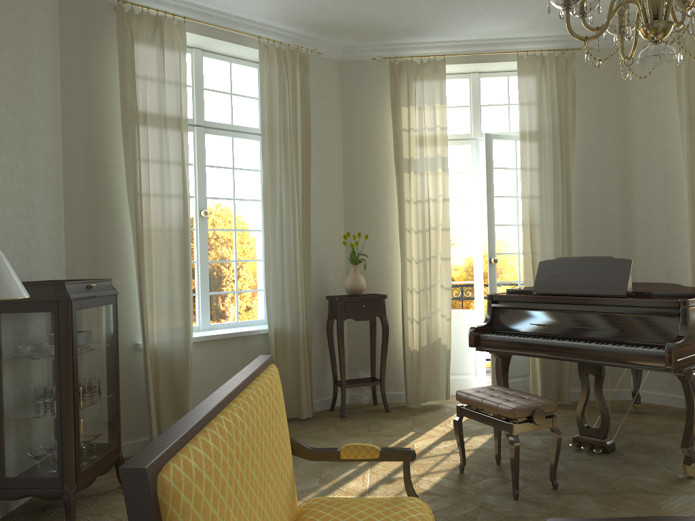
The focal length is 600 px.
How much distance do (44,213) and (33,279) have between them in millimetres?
473

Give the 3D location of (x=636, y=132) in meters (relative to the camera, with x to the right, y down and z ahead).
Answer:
(2.82, -1.25, 5.86)

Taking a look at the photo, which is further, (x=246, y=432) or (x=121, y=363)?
(x=121, y=363)

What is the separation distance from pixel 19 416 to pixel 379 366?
3.50 m

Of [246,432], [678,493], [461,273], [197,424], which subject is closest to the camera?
[197,424]

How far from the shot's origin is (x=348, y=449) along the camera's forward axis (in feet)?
7.86

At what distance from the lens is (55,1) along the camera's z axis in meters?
4.32

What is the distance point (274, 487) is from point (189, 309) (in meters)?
2.96

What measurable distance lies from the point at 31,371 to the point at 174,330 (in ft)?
4.46

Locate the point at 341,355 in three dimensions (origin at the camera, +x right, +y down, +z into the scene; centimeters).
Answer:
(-6, 88, 556)

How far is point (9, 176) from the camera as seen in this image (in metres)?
3.74

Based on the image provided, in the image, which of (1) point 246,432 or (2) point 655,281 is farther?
(2) point 655,281

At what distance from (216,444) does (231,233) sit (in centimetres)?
431

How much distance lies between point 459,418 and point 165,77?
3378 millimetres

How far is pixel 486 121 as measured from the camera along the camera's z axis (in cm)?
635

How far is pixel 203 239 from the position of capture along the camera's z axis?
5399mm

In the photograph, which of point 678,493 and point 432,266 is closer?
point 678,493

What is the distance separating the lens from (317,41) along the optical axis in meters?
5.83

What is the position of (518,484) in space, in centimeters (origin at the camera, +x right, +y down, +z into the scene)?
(103, 134, 360)

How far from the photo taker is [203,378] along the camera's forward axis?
506 cm

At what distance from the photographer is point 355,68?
6.12m

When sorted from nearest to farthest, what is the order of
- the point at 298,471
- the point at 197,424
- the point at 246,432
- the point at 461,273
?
the point at 197,424, the point at 246,432, the point at 298,471, the point at 461,273

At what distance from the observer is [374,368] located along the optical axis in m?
5.96
